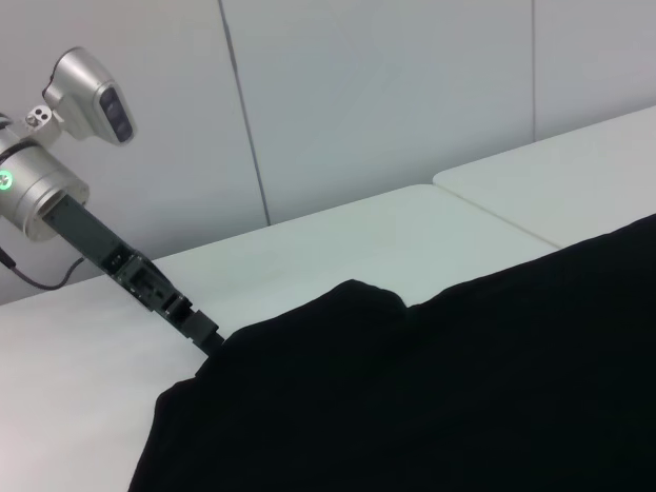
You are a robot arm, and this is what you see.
From the viewpoint of this photo, the spot at (490, 377) is 43.9 cm away.
The 3D distance between the spot at (543, 399) and the spot at (580, 190) comes to 35.5 cm.
The spot at (113, 365) appears at a camera distance of 54.5 cm.
